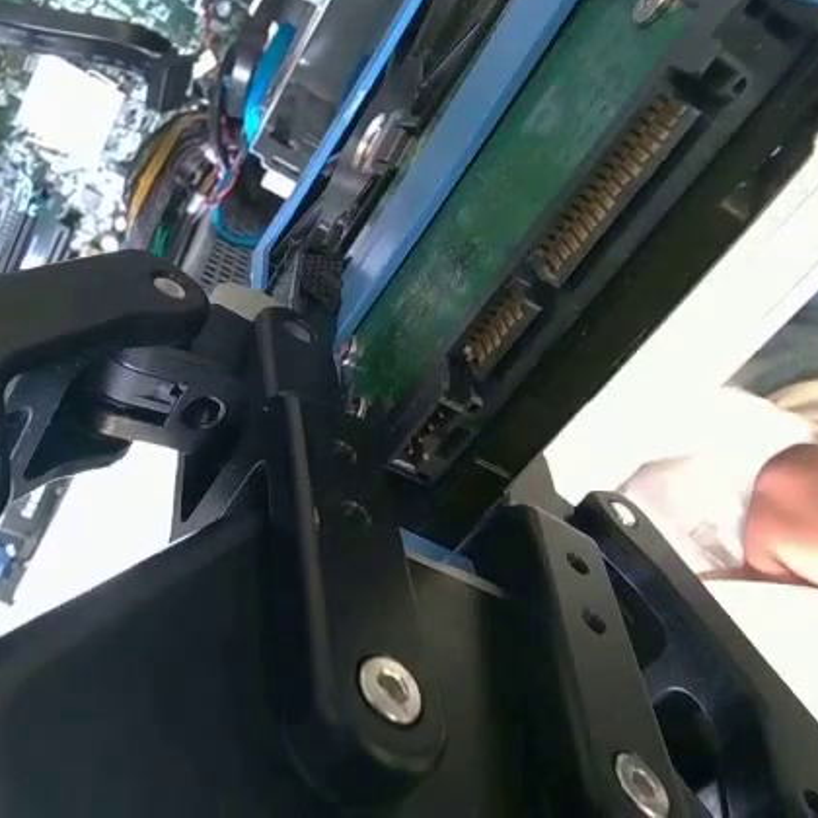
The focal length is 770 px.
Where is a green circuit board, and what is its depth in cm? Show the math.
Location: (602, 57)
Opposite edges: (366, 401), (631, 16)
Size in pixels = √((631 - 366)² + (401 - 16)²) = 467 px
Physical size ≈ 6.4 cm
Depth = focal length × physical size / size in pixels = 770 × 6.4 / 467 = 10.6 cm
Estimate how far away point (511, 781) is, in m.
0.071
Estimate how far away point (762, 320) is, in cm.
49.9
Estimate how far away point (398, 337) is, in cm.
12.1
